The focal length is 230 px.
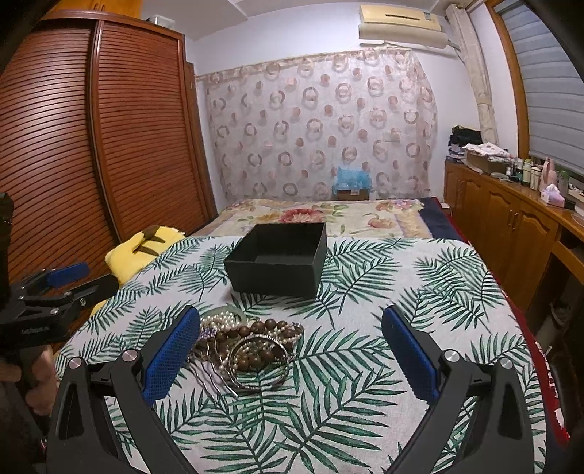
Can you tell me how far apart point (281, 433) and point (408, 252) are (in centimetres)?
33.5

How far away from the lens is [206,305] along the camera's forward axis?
31.1cm

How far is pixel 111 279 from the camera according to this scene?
134 mm

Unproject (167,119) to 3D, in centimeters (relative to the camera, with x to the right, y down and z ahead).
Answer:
(-71.7, -73.7, 101.3)

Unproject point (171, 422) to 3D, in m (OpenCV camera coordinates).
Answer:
(-0.119, 0.175, 0.147)

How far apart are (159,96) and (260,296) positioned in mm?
1304

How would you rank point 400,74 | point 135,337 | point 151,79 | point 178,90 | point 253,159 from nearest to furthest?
point 135,337 < point 151,79 < point 178,90 < point 400,74 < point 253,159

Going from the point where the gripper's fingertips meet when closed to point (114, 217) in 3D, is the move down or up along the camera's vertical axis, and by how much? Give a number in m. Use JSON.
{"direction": "up", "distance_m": 0.161}

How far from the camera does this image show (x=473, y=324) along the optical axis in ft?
0.642

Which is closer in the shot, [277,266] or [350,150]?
[277,266]

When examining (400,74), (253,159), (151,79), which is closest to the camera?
(151,79)

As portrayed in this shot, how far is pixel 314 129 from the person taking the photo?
1.931 meters

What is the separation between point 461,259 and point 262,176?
7.074 feet

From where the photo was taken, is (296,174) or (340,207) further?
(296,174)

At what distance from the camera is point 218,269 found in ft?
1.289

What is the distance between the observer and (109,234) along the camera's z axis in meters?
0.763

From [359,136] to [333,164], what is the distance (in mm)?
385

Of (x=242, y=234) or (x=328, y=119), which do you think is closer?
(x=242, y=234)

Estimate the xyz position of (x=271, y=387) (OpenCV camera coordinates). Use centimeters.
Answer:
(-1.8, 13.8, 18.8)

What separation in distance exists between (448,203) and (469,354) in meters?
2.176

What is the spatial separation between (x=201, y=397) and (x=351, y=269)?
10.86 inches

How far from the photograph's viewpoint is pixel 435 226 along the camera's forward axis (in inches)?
39.67

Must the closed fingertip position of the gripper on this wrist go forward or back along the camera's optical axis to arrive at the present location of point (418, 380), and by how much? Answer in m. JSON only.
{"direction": "back", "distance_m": 0.066}

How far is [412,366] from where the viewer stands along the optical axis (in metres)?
0.071

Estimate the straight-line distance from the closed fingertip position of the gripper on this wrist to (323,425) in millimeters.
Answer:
122

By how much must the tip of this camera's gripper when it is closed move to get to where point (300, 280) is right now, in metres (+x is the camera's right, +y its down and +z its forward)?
(0.012, 0.008, 0.156)

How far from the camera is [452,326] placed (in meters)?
0.205
